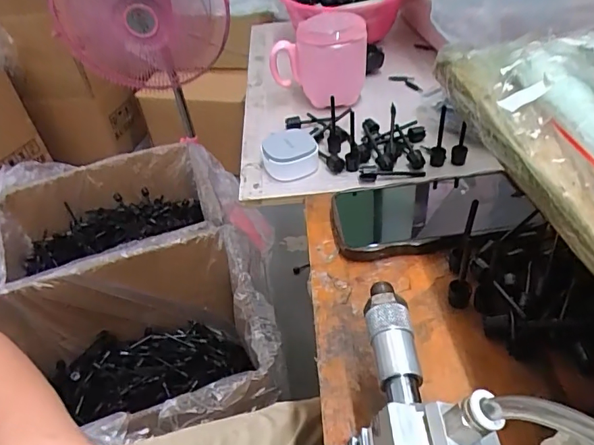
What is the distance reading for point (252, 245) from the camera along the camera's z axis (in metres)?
0.844

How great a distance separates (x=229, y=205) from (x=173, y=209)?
0.143m

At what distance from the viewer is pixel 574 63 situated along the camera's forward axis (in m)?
0.261

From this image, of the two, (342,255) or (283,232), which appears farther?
(283,232)

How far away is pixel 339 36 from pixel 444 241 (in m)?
0.249

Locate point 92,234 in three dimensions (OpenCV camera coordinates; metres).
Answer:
(-0.438, 0.025, 0.998)

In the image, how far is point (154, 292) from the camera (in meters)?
0.839

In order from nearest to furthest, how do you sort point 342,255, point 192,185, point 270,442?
point 342,255, point 270,442, point 192,185

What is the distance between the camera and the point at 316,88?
630 mm

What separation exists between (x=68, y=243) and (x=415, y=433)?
39.54 inches

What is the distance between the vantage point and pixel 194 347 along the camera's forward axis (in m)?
0.888

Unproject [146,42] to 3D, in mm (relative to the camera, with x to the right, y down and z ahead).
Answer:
(-304, -364, 943)

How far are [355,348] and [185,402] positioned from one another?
0.342 meters

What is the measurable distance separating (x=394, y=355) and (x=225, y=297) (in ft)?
2.202

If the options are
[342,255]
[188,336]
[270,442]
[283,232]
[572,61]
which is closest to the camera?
[572,61]

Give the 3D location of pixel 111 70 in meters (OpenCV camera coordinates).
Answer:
(-0.395, -0.323, 0.987)

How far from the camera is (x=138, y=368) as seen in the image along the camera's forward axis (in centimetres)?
84.0

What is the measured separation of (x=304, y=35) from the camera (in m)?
0.501

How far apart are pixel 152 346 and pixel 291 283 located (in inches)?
20.12

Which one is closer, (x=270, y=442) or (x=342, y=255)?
(x=342, y=255)

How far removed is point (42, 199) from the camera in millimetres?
1037

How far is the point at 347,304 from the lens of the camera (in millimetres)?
342

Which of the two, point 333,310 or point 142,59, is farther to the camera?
point 142,59
